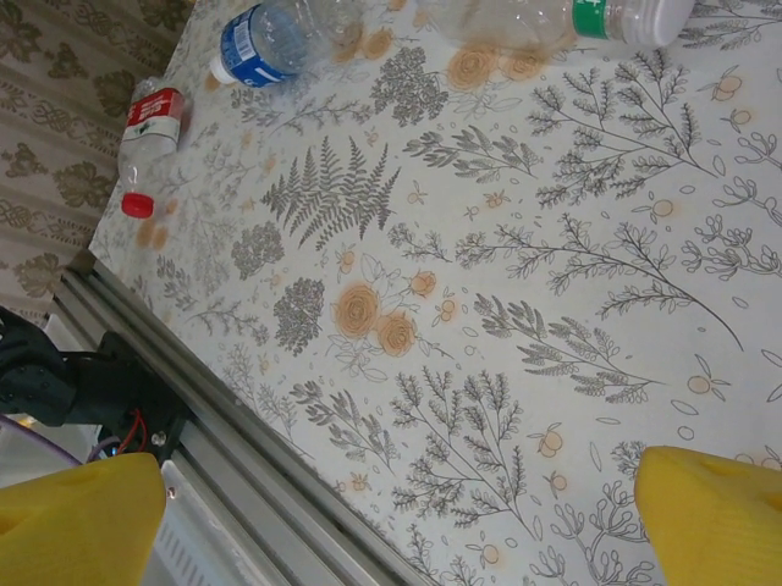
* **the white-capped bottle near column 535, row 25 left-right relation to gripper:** right
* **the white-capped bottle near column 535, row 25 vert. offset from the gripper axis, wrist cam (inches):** up 3.8
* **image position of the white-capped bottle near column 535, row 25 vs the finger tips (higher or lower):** higher
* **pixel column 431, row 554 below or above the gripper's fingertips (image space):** below
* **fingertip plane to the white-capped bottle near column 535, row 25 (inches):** 10.1
